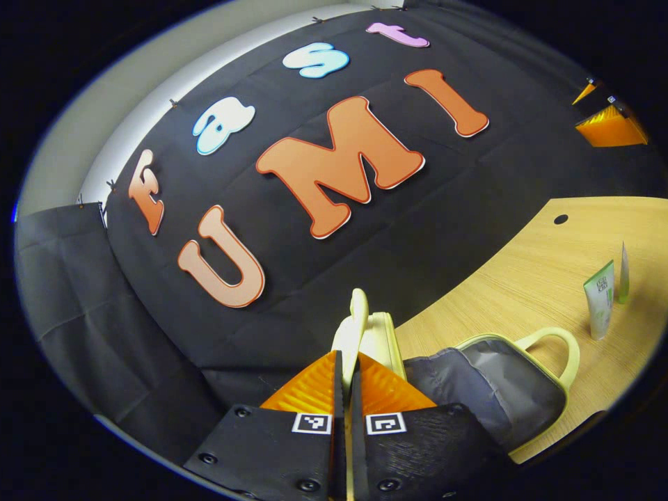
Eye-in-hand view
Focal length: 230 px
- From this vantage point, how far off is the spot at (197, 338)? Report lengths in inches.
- I'd estimate 26.8 in.
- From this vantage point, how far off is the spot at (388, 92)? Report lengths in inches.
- I'd estimate 19.1 in.
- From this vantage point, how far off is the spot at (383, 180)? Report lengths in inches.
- I'd estimate 21.5 in.
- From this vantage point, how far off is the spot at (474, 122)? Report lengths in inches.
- I'd estimate 18.6 in.
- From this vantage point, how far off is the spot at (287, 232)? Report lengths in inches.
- I'd estimate 23.6 in.
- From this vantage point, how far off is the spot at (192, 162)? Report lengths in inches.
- I'd estimate 23.2 in.
